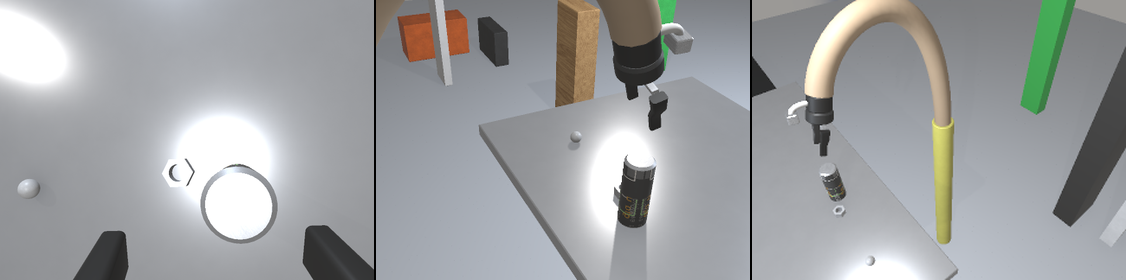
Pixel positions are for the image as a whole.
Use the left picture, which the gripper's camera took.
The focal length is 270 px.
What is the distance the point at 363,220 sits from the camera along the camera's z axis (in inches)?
11.37

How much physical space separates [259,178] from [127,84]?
23.2cm

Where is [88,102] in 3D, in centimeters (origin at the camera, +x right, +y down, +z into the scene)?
(-13.2, -4.9, 35.9)

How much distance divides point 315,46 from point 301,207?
18.4 cm

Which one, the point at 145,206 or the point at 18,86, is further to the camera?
the point at 18,86

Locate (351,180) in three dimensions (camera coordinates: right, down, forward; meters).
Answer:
(0.179, 0.044, 0.294)

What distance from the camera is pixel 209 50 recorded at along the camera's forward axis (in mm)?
333

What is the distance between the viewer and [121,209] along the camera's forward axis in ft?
1.115

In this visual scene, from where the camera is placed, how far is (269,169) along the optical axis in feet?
1.019

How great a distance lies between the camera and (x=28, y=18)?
0.386 meters

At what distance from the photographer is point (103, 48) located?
1.183 ft

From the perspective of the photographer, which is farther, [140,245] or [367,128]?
[140,245]

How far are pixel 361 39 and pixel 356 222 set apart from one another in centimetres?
20.2

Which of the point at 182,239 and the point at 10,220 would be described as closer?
the point at 182,239

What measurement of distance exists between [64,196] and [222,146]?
0.715 feet

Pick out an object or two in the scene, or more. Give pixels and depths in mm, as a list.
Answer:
- ball (28, 188): 341 mm
- can (238, 204): 184 mm
- nut (171, 177): 319 mm

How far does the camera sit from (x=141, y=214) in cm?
33.5

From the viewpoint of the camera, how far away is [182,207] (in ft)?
1.069
